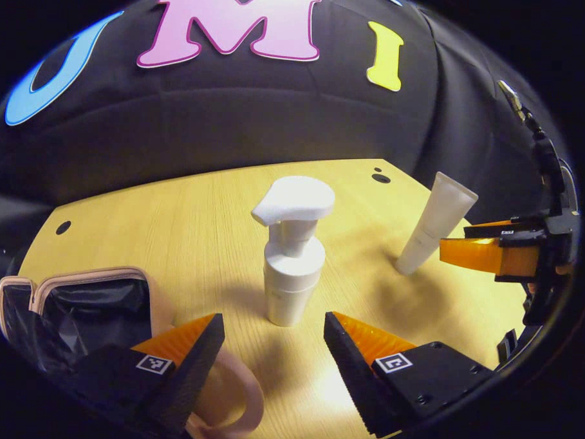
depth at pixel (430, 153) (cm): 66.1
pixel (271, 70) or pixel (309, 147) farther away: pixel (309, 147)
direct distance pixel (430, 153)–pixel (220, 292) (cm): 87.7
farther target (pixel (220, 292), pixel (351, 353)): pixel (220, 292)
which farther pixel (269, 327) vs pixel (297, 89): pixel (297, 89)
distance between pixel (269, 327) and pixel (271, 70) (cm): 49.7
